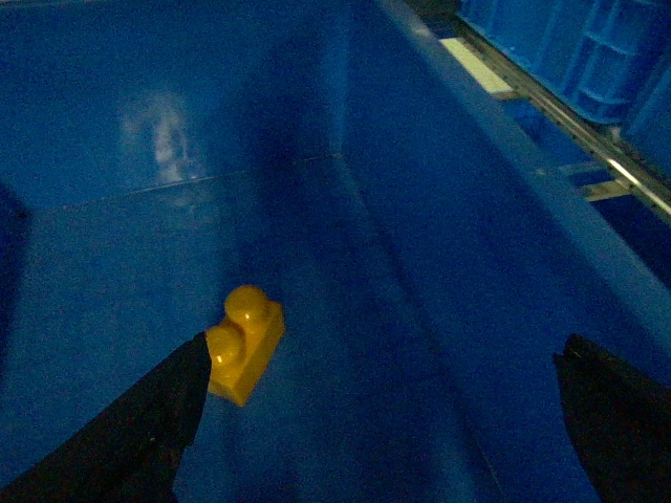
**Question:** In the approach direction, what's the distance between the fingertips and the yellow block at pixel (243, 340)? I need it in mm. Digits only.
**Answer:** 122

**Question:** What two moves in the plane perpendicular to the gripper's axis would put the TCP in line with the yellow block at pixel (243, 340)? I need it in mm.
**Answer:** left: 69, then down: 102

